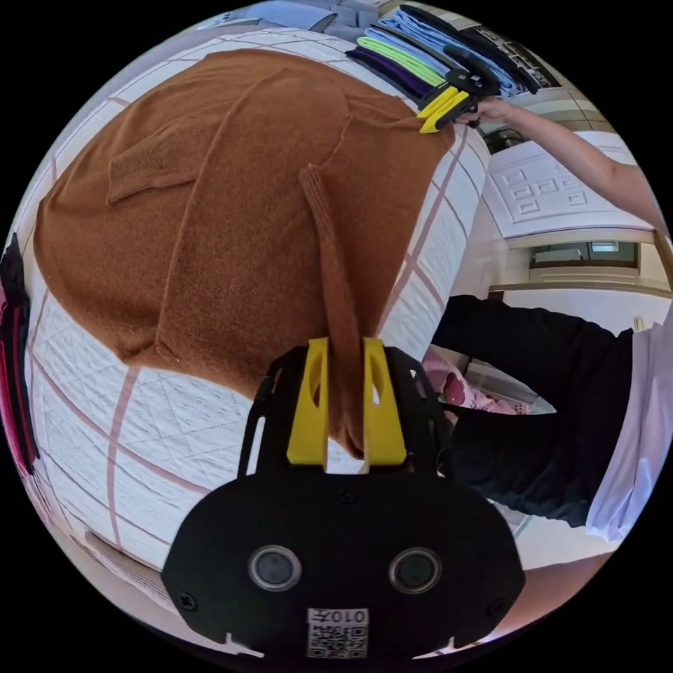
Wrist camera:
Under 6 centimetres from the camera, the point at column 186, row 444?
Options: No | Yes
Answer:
No
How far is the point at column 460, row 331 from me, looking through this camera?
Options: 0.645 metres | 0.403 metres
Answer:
0.403 metres
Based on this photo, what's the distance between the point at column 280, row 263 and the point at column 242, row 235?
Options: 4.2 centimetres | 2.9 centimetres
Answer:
4.2 centimetres
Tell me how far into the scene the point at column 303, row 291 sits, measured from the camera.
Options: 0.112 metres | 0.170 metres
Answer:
0.170 metres
